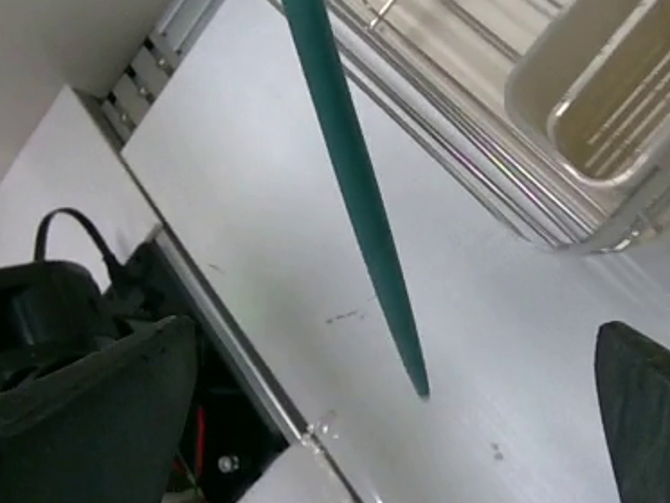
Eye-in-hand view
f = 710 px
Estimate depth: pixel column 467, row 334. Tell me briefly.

About 39.0 cm.

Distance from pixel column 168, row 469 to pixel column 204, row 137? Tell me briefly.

Close to 43.0 cm.

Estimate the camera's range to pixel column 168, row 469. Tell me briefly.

Maybe 14.0 cm.

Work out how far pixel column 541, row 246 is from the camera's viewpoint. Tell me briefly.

36.0 cm from the camera.

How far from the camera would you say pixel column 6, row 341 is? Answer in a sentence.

I'd say 38.3 cm.

